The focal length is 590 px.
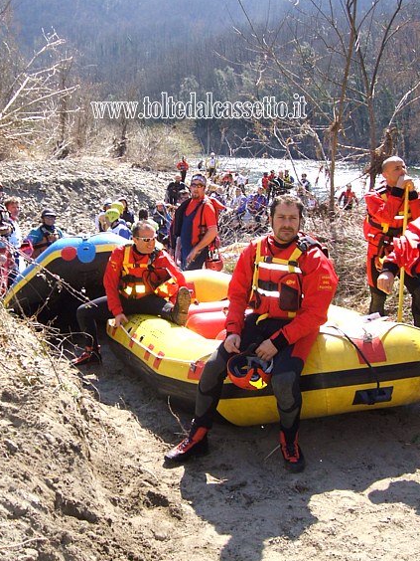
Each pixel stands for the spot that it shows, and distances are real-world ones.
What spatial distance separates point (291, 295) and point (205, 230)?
130 inches

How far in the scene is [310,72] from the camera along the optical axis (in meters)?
8.66

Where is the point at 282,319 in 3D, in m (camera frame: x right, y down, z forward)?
(0.45, 0.25, 3.69)

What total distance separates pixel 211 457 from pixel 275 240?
4.62 feet

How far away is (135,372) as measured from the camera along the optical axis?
195 inches

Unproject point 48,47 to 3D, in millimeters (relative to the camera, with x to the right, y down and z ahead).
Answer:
(-1195, -1720, 4315)

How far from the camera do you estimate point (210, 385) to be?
3626 mm

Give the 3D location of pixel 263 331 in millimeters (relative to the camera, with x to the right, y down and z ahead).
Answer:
(337, 321, 3696)

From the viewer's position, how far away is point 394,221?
500 centimetres

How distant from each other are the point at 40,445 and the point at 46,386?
0.44 m

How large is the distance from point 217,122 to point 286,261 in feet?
143

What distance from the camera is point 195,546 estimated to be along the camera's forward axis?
9.11 feet

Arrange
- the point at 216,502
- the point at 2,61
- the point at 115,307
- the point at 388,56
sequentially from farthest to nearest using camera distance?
1. the point at 2,61
2. the point at 388,56
3. the point at 115,307
4. the point at 216,502

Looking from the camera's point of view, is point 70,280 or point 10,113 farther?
point 70,280

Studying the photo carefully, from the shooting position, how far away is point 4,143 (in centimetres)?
432

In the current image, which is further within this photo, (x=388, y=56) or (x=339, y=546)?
(x=388, y=56)

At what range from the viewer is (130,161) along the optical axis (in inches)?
1132

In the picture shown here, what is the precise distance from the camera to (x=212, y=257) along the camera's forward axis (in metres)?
7.49

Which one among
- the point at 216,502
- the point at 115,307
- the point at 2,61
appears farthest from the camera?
the point at 2,61

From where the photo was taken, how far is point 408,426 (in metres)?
3.99

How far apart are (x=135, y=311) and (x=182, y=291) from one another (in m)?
0.66

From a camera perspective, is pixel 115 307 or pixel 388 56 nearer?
pixel 115 307

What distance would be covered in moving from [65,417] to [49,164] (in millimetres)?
17158
